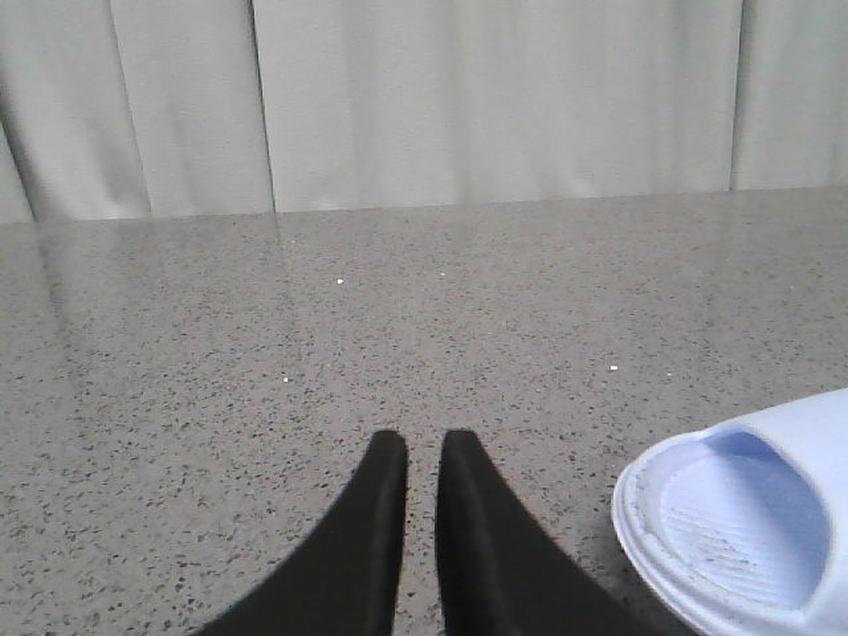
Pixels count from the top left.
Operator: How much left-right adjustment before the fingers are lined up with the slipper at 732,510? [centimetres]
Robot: 9.6 centimetres to the right
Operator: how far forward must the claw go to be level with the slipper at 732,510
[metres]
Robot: 0.068 metres
